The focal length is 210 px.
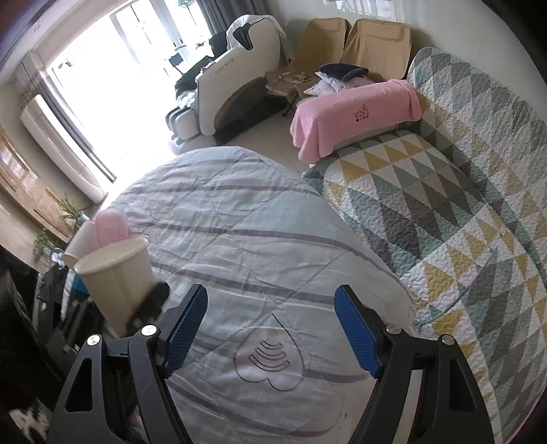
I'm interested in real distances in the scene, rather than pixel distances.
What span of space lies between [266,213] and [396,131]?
87.6 cm

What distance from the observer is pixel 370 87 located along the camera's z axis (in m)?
0.63

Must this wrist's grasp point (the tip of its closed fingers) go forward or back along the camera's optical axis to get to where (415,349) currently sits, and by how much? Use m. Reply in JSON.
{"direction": "back", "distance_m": 0.071}

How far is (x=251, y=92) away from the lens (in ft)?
4.79

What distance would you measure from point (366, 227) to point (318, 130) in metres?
0.36

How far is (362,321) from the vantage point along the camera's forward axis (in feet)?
0.26

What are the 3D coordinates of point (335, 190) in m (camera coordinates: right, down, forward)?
(0.234, -0.155, 0.720)

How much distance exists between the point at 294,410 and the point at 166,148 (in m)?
2.51

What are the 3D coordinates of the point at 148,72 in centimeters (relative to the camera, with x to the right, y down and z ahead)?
(-144.4, -193.4, 163.5)

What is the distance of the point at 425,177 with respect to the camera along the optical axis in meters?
0.60

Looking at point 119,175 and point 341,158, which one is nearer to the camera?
point 341,158

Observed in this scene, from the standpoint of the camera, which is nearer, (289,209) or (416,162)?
(289,209)

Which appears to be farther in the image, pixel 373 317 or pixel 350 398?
pixel 350 398

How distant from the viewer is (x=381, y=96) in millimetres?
613

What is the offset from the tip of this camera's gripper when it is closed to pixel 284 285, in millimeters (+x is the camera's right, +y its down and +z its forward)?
(13, 11, 62)

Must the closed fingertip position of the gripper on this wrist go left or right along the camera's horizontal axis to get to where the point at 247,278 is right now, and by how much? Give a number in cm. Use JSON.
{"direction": "left", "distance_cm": 2.3}

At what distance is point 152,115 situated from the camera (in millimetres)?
2215

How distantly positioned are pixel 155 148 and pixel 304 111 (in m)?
2.23

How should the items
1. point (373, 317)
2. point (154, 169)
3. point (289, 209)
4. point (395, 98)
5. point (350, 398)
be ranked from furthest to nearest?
point (395, 98), point (154, 169), point (289, 209), point (350, 398), point (373, 317)

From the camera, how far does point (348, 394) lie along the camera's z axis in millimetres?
133

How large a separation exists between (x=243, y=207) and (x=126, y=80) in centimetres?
299.7

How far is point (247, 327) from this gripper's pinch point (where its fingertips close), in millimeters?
73

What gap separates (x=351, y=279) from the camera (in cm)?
18.4

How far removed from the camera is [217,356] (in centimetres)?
16.9

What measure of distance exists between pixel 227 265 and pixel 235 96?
1.65 m

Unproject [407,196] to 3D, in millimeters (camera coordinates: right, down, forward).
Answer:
(450, -124, 578)

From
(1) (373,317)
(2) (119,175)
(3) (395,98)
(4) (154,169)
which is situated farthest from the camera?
(2) (119,175)
